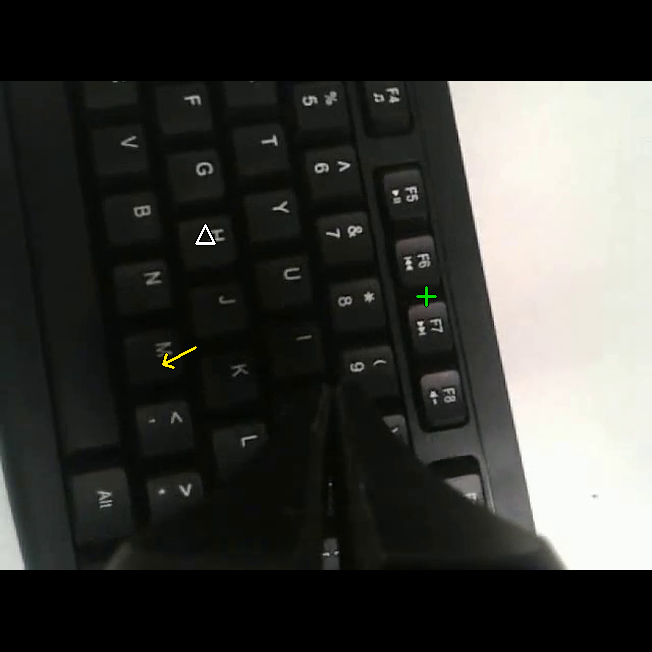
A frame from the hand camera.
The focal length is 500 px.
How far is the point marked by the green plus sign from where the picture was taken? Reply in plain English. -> Maybe 144 millimeters.
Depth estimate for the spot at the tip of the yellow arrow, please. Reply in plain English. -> 137 millimeters or so.
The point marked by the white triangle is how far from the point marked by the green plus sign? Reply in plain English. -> 65 millimeters
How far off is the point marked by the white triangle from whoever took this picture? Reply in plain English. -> Looks like 140 millimeters.
